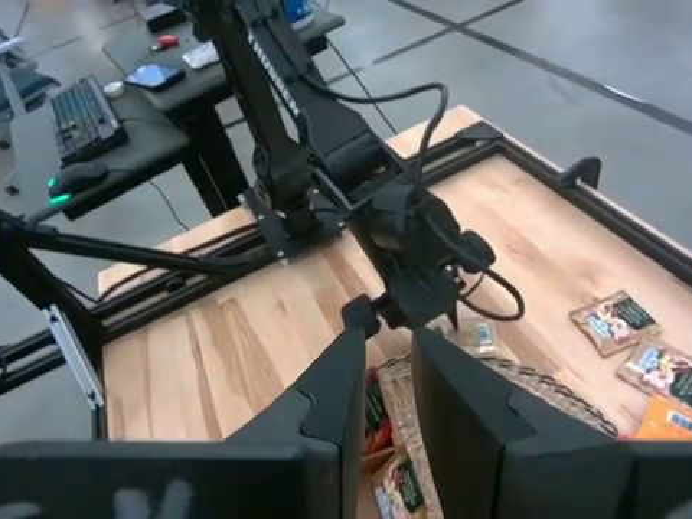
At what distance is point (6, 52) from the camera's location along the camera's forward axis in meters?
2.66

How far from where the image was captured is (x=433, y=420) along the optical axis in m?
0.09

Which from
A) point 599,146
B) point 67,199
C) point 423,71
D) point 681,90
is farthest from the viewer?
point 423,71

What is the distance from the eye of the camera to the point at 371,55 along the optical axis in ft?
10.23

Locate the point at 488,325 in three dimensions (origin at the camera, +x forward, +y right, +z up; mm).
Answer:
(583, 177, -82)

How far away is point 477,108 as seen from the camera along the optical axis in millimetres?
2420

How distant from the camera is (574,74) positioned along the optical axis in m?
2.44

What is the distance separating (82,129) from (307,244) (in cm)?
67.0

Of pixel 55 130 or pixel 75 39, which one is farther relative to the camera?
pixel 75 39

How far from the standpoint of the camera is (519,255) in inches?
25.41

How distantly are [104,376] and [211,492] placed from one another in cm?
73.2

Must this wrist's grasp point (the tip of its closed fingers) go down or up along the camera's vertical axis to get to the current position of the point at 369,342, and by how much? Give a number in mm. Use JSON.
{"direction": "down", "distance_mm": 88}

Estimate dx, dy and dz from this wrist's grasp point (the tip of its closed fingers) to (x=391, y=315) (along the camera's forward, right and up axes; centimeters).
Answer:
(42.4, 4.2, -4.4)

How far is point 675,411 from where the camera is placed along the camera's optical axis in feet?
1.51

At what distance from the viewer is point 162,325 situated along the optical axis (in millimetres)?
710

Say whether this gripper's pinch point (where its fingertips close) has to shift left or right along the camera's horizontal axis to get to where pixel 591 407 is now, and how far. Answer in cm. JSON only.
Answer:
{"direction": "right", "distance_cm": 24.8}

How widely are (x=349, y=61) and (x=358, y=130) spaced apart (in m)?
2.92

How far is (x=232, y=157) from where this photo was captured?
108.6cm

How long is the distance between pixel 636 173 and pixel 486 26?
5.552 ft

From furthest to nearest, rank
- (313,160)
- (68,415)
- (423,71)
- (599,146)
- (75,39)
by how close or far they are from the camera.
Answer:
(75,39) → (423,71) → (599,146) → (68,415) → (313,160)

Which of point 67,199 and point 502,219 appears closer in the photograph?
point 502,219

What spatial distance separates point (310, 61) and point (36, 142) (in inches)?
37.24

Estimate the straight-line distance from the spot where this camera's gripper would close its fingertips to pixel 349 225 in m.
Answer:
0.38

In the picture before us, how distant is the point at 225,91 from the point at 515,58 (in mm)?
2268

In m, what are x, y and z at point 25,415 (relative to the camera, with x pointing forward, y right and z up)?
(1.717, -1.198, -0.584)

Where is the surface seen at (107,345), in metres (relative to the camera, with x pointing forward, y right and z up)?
(0.708, -0.365, -0.131)
